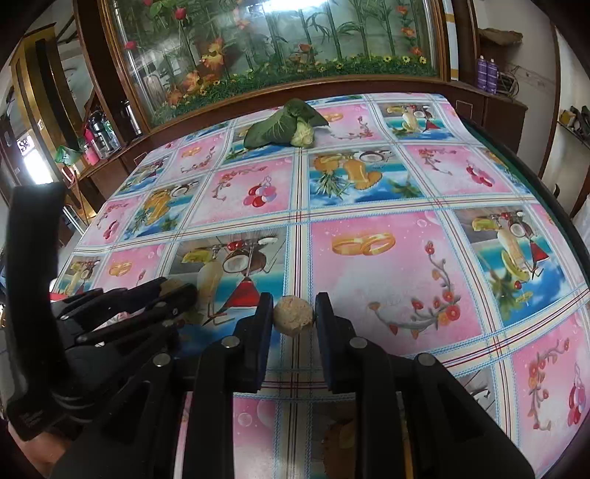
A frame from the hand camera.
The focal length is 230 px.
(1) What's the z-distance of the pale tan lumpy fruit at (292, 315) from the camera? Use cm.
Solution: 11.0 centimetres.
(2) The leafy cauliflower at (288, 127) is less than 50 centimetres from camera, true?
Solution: Yes.
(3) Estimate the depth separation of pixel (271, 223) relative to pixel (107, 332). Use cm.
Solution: 13.7 centimetres.
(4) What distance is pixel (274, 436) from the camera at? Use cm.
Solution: 9.8 centimetres.
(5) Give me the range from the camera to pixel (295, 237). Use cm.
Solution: 20.3 centimetres.
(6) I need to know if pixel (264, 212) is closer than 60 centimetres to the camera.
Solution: Yes.
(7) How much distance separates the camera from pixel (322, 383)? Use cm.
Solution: 11.8 centimetres.
